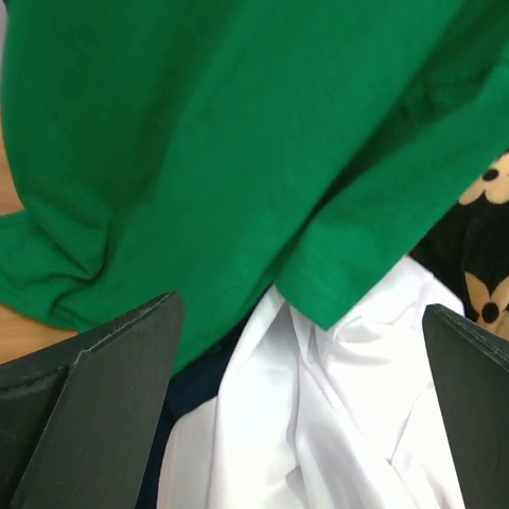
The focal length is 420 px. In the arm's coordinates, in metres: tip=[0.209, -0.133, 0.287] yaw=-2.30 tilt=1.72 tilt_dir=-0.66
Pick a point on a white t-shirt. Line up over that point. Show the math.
White t-shirt: at (322, 418)
Spot straight below the gripper: (209, 436)
Error right in the picture ~ 0.055 m
Error up in the picture ~ 0.015 m
Picture right, in the arm's axes = (cos(yaw), sin(yaw)) = (cos(-2.30), sin(-2.30)) = (-0.666, -0.746)
Picture up, in the arm's axes = (-sin(yaw), cos(yaw)) = (0.746, -0.666)
Move = error right * picture right + error up * picture up = 0.055 * (-0.666, -0.746) + 0.015 * (0.746, -0.666) = (-0.025, -0.051) m
Goal = tip + move = (0.209, -0.133) + (-0.025, -0.051) = (0.184, -0.184) m
Distance to move = sqrt((-0.025)**2 + (-0.051)**2) = 0.057 m
Lined up before moving (within 0.02 m)? 0.057 >= 0.02, so no
